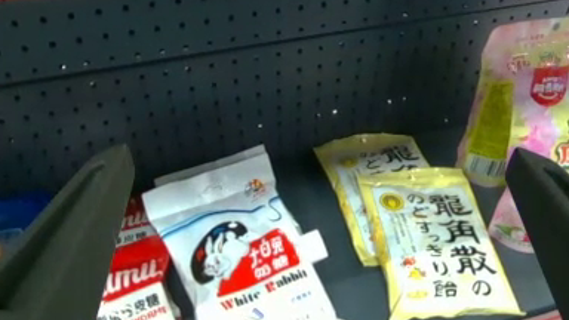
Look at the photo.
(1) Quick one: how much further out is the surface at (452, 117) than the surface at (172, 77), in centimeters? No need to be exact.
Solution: 15cm
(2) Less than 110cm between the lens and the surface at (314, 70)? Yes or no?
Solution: yes
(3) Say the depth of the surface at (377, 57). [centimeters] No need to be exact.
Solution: 59cm
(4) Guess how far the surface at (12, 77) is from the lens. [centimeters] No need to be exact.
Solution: 47cm
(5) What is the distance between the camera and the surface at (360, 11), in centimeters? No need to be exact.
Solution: 55cm
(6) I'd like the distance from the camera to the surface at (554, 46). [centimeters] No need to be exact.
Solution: 51cm
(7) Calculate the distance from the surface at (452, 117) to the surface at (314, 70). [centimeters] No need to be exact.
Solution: 23cm
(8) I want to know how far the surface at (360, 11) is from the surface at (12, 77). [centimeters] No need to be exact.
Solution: 37cm
